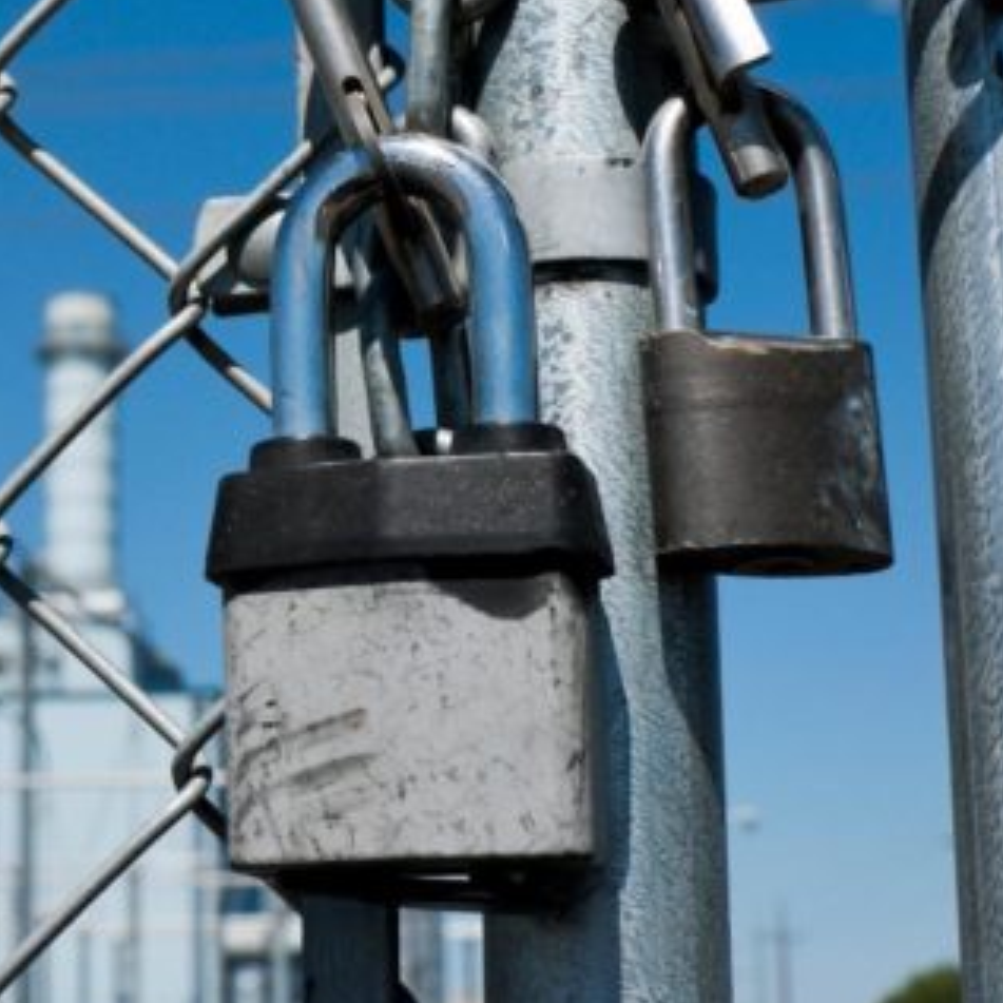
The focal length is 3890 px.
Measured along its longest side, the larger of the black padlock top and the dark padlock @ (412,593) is the dark padlock.
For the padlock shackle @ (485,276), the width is 1.3 inches.
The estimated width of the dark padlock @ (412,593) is 1.8 inches.
